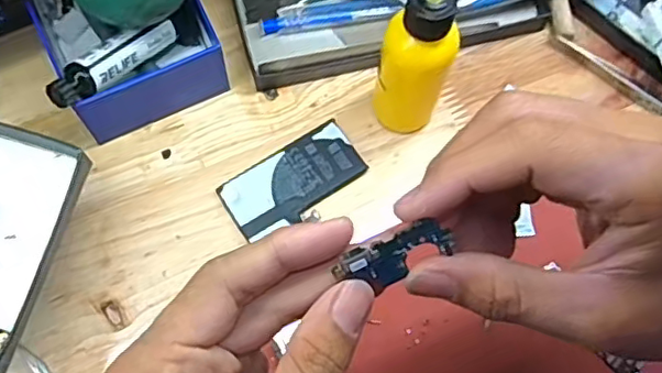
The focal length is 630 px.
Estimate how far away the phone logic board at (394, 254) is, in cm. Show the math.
Endpoints: (337, 280), (441, 225)
Physical size ≈ 4.0 cm
Apparent size = √((441 − 337)² + (280 − 225)²) = 118 px
Depth = focal length × physical size / apparent size = 630 × 4.0 / 118 = 21.4 cm
